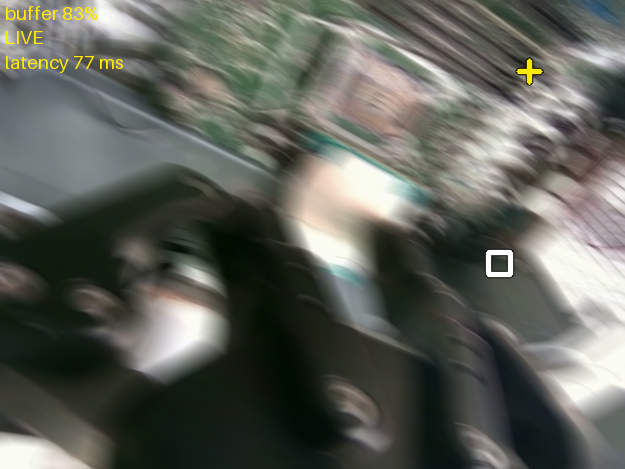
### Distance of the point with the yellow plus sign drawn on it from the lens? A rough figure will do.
26 centimeters

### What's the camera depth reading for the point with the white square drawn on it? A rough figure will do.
33 centimeters

